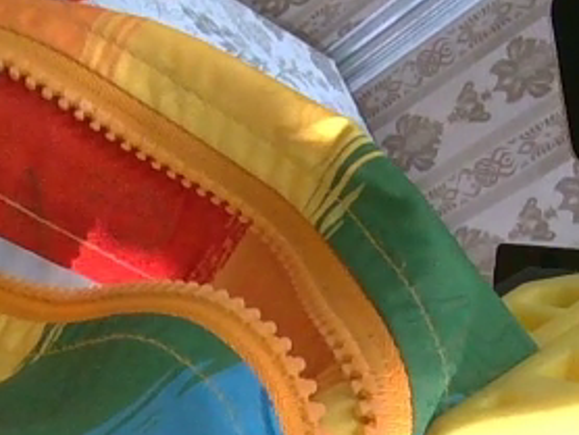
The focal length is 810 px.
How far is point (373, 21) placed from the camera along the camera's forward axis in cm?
89.1

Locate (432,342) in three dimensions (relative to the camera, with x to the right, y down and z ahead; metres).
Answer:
(0.021, 0.018, 0.118)

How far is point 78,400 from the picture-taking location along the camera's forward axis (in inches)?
3.70

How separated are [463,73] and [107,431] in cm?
81.6

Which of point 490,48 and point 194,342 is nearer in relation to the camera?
point 194,342

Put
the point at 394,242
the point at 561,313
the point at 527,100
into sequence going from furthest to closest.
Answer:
the point at 527,100, the point at 561,313, the point at 394,242

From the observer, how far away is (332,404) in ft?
0.361

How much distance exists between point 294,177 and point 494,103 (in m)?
0.747

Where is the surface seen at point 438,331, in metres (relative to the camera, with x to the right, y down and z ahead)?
(0.022, 0.017, 0.120)

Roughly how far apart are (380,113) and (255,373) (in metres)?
0.825

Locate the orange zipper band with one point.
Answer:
(323,269)

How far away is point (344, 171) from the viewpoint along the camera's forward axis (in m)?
0.128

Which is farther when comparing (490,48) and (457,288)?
(490,48)

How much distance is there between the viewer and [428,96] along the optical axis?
879 millimetres

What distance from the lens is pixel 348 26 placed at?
2.913 feet

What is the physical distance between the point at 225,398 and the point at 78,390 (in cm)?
1.8

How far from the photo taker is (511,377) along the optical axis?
12.3 cm

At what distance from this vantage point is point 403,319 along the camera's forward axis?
11.8 centimetres
